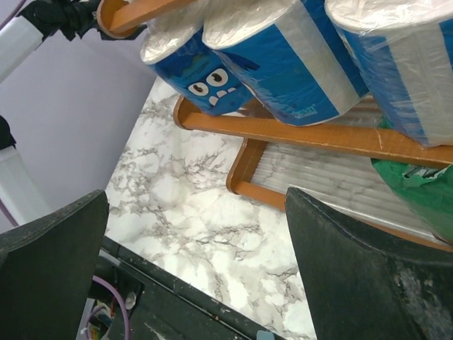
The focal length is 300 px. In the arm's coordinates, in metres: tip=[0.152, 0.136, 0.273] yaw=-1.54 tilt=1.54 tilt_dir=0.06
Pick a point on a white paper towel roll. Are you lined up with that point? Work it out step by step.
White paper towel roll: pixel (392, 14)
Where the gripper would land if lowered straight down: (377, 292)
Error right in the picture ≈ 0.105 m
Error up in the picture ≈ 0.041 m
Picture right, in the arm's axes = (cos(yaw), sin(yaw)) = (cos(-1.54), sin(-1.54)) = (0.031, -1.000)
Picture up, in the arm's axes = (-sin(yaw), cos(yaw)) = (1.000, 0.031)
Move = error right × picture right + error up × picture up = 0.105 × (0.031, -1.000) + 0.041 × (1.000, 0.031) = (0.044, -0.104) m
Target = tip + move = (0.152, 0.136) + (0.044, -0.104) = (0.196, 0.032) m
Length of the move = √(0.044² + (-0.104)²) = 0.113 m
Lined up (within 0.02 m)? 0.113 ≥ 0.02, so no
